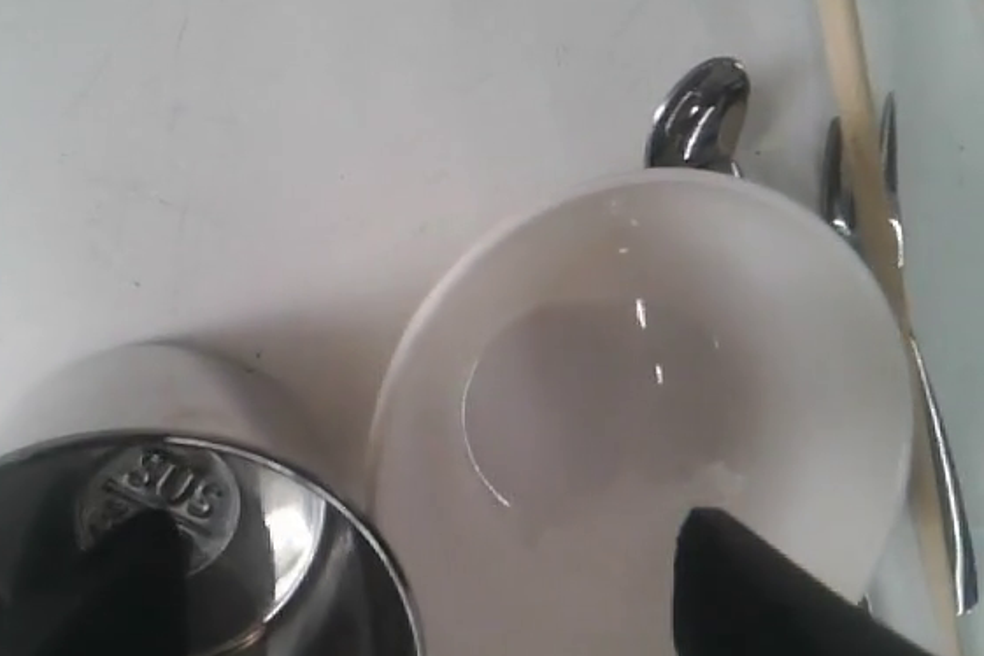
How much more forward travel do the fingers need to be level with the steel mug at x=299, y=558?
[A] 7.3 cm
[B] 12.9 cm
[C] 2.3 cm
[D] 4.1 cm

A

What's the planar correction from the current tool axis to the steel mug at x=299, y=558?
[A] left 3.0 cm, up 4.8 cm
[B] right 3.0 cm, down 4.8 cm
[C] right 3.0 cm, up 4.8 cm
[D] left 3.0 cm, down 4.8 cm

D

